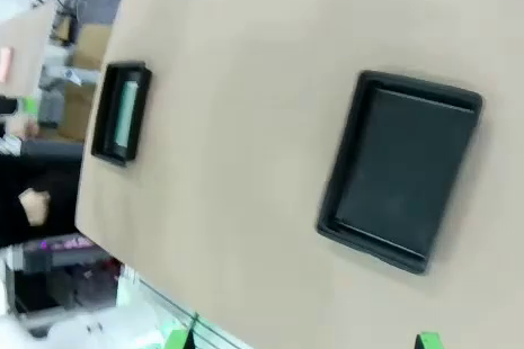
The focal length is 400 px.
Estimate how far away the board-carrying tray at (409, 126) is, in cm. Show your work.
True span ≈ 19.0 cm
Edge pixels: (372, 255), (423, 81)
Span in pixels = √((423 − 372)² + (255 − 81)²) = 181 px
Depth = focal length × true span ÷ span in pixels = 400 × 19.0 ÷ 181 = 42.0 cm
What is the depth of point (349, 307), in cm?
47.5
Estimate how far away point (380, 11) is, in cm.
42.6
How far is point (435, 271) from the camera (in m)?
0.417
